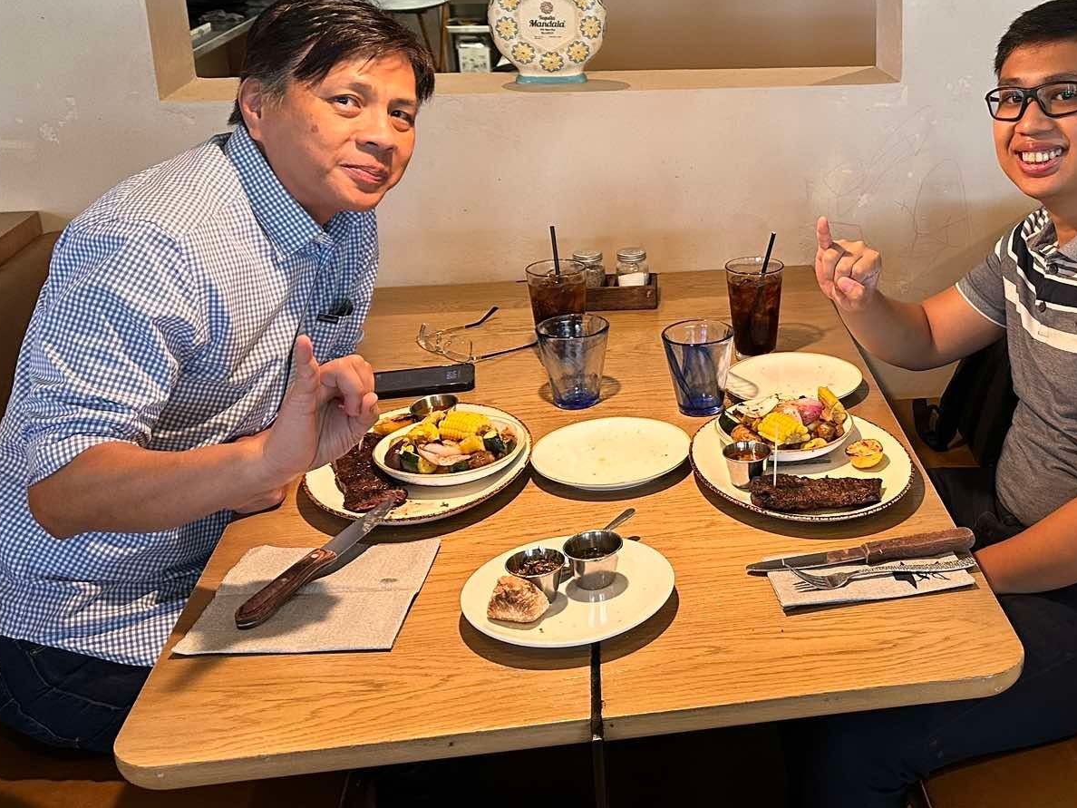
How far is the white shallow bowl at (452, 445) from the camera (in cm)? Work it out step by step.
Edges: (382, 471), (522, 424)
True span ≈ 18.0 cm
Apparent span = √((522 − 382)² + (471 − 424)²) = 148 px
Focal length ≈ 1090 px
Distance from the camera = focal length × true span / apparent span = 1090 × 18.0 / 148 = 132.6 cm
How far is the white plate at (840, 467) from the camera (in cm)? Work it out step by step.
Edges: (692, 470), (913, 467)
True span ≈ 26.3 cm
Apparent span = √((913 − 692)² + (470 − 467)²) = 221 px
Distance from the camera = focal length × true span / apparent span = 1090 × 26.3 / 221 = 129.7 cm
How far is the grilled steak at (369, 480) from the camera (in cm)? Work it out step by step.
Edges: (361, 441), (400, 505)
True span ≈ 9.0 cm
Apparent span = √((400 − 361)² + (505 − 441)²) = 75 px
Distance from the camera = focal length × true span / apparent span = 1090 × 9.0 / 75 = 130.8 cm
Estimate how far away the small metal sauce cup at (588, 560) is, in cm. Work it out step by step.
Edges: (592, 530), (592, 591)
True span ≈ 6.3 cm
Apparent span = 591 − 530 = 61 px
Distance from the camera = focal length × true span / apparent span = 1090 × 6.3 / 61 = 112.6 cm
